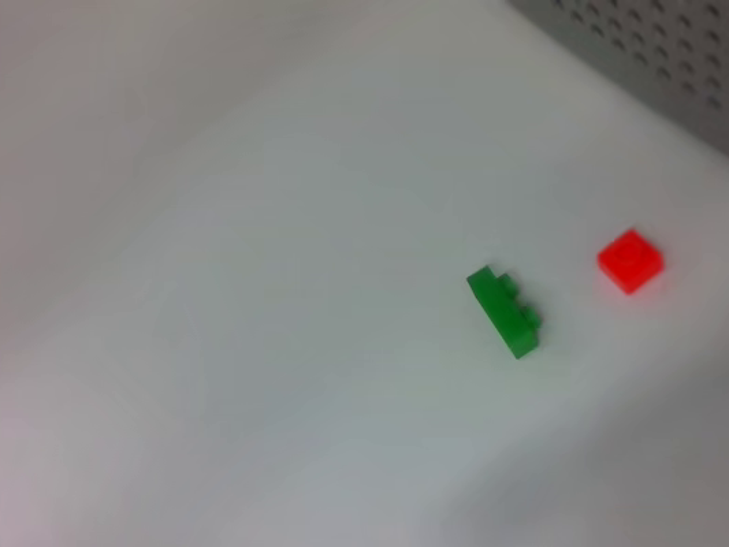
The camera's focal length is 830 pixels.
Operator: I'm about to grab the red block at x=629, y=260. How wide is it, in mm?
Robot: 18 millimeters
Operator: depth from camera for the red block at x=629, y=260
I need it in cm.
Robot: 28.7 centimeters
